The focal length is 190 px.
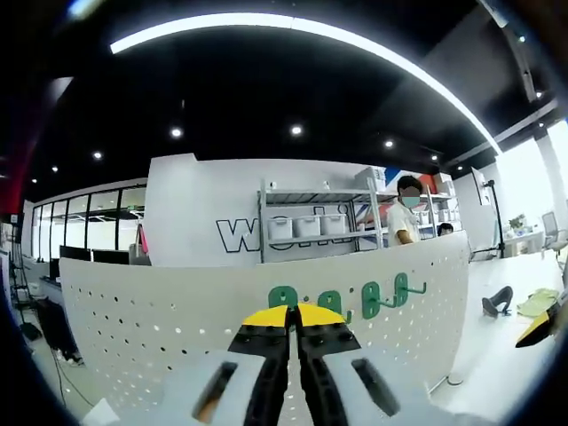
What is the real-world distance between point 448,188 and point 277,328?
4992 mm

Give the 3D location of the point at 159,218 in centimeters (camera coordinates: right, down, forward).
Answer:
(-178.0, 1.7, 213.4)

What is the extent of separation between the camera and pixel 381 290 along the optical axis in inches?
7.39

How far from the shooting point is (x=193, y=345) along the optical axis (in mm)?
134

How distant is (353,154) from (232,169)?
2086mm

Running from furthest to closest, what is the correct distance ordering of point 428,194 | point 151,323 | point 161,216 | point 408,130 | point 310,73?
1. point 428,194
2. point 408,130
3. point 161,216
4. point 310,73
5. point 151,323

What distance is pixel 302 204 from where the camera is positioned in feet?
9.16

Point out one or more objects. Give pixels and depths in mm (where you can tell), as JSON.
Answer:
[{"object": "hook assembly", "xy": [401, 288], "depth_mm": 194}, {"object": "person", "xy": [404, 213]}]

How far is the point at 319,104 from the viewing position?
216.9 centimetres

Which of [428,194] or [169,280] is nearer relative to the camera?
[169,280]

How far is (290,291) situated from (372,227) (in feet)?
8.82

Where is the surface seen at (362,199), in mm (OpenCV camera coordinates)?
(1161, -288, 2797)

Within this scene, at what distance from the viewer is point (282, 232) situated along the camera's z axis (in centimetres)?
210.5

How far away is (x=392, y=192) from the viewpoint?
99.33 inches

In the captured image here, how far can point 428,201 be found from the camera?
2.75 metres

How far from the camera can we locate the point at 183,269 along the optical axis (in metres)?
0.15

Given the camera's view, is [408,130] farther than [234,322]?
Yes

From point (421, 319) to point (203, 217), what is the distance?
260.3 cm
